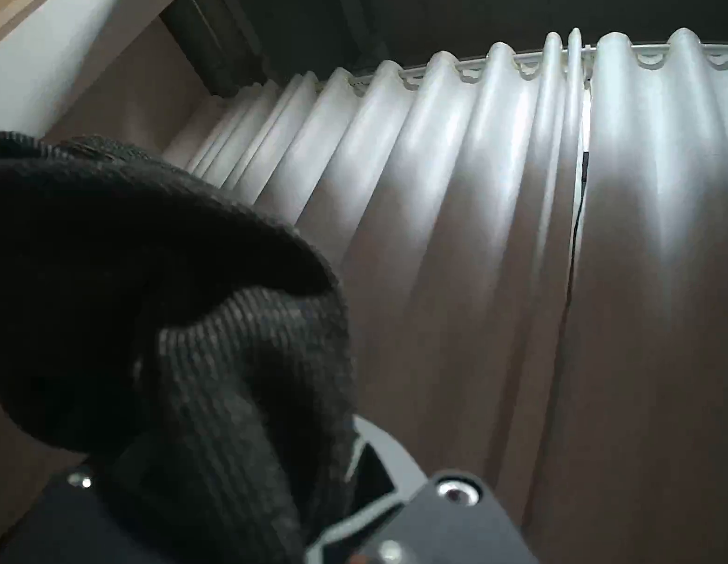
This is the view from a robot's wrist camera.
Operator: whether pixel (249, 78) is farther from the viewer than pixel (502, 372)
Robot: Yes
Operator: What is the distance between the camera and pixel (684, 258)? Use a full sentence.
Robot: The range from the camera to pixel (684, 258) is 1.033 m.
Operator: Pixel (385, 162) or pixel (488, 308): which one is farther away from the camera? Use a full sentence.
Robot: As for pixel (385, 162) and pixel (488, 308), the farther away is pixel (385, 162).
